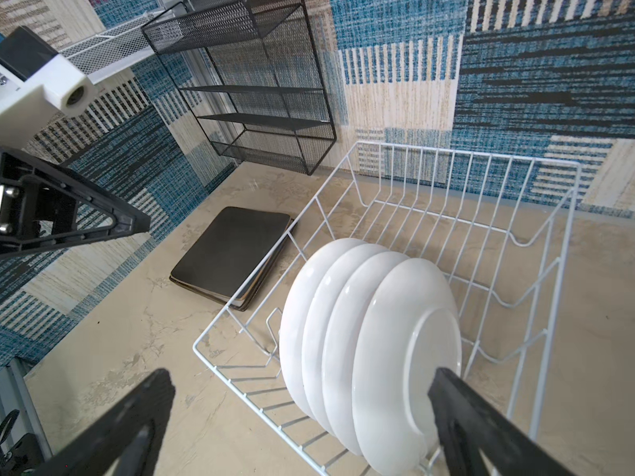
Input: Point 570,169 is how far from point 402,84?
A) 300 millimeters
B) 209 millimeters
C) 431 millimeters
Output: A
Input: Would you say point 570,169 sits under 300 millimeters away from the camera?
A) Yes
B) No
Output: B
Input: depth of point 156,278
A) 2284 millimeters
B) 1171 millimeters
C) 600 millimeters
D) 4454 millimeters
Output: C
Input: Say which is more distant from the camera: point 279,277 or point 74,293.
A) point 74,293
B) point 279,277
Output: A
